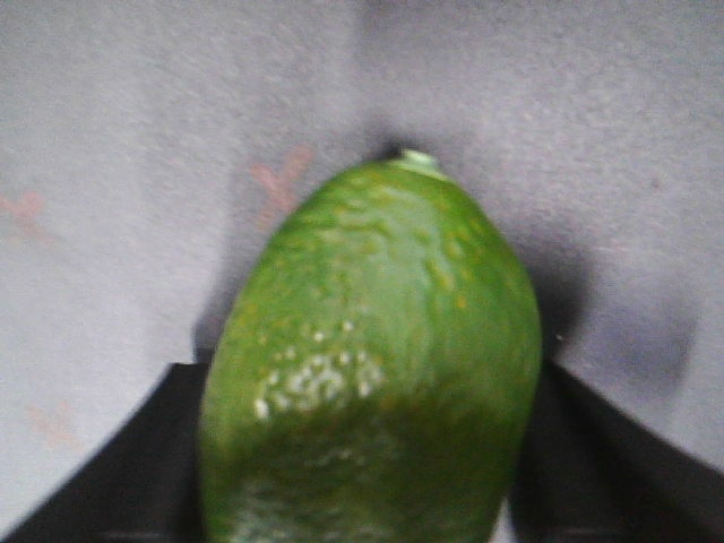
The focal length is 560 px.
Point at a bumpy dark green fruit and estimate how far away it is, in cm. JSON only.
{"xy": [373, 378], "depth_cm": 7.4}
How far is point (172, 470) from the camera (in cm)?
8.1
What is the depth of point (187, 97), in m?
0.106
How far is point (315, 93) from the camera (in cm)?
10.3
